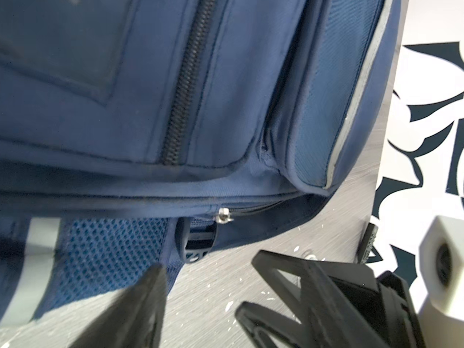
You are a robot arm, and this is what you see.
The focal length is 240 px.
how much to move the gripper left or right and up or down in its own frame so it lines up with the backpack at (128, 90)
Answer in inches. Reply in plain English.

Go 1.3 in to the left and 2.6 in up.

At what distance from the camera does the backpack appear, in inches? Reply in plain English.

Close to 3.1 in.

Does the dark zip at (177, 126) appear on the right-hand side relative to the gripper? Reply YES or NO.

NO

